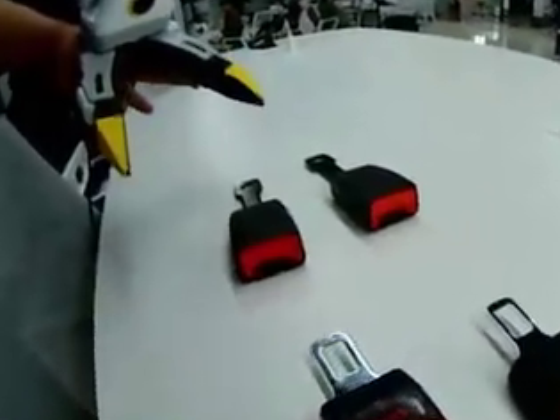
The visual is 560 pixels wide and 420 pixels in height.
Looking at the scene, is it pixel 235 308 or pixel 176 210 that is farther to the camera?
pixel 176 210

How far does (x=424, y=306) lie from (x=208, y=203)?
0.785 feet

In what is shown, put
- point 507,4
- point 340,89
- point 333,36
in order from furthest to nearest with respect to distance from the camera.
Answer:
1. point 507,4
2. point 333,36
3. point 340,89

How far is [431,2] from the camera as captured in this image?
5.046 meters

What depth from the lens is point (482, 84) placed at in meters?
0.625

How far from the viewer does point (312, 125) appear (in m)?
0.517

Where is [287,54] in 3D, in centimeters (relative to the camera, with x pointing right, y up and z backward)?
(0.4, 51.9, -117.8)

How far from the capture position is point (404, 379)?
147 mm

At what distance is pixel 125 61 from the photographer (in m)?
0.308

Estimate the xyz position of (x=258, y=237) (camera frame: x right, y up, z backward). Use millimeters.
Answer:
(-15, -19, -258)

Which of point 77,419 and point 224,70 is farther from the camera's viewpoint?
point 224,70

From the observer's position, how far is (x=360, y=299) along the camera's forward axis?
8.98 inches

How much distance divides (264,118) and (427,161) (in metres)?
0.293

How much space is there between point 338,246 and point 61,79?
1.041 ft

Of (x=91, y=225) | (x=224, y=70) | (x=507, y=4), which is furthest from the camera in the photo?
(x=507, y=4)

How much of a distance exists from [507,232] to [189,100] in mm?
755

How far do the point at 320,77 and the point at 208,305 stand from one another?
0.647 metres

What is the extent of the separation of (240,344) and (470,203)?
221 millimetres

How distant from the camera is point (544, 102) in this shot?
524mm

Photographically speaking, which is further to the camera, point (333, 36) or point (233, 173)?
point (333, 36)

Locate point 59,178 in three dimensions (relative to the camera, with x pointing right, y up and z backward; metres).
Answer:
(-0.271, 0.050, -0.403)

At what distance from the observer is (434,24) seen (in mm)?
5094

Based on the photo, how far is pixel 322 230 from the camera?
298mm
